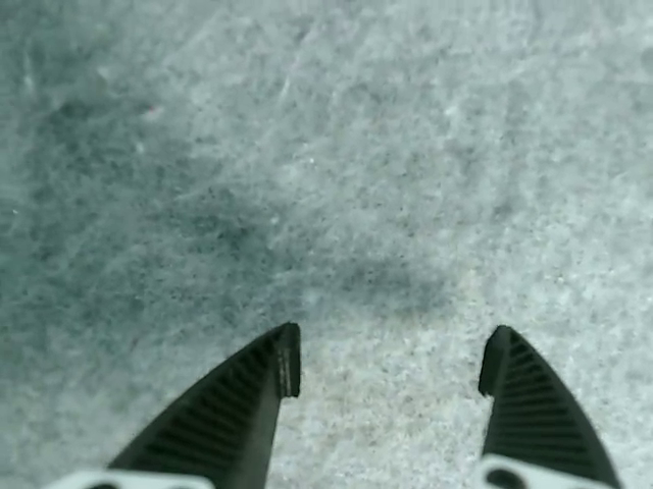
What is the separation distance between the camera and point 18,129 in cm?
12.7

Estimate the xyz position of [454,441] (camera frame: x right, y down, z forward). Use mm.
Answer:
(37, 62, 146)

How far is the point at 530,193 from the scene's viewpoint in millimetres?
133

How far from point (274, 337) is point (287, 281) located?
26 millimetres

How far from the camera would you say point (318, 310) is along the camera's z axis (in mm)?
137

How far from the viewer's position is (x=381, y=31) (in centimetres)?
12.6

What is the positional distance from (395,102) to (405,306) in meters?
0.06

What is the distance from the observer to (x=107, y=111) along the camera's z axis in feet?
0.42

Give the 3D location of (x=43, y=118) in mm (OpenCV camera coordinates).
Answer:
(-81, -35, 126)

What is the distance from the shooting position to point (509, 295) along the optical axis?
0.14 meters

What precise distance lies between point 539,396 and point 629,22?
10.7 centimetres

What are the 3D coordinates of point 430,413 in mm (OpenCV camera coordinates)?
(29, 53, 144)

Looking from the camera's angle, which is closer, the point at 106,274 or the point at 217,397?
the point at 217,397

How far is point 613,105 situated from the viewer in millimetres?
131

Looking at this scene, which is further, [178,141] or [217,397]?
[178,141]

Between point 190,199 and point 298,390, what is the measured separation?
0.06m

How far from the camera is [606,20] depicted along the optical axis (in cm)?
12.8

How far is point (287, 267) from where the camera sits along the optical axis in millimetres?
135

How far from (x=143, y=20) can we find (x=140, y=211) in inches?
2.02

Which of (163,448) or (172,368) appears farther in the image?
(172,368)

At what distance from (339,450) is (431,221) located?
7.7cm
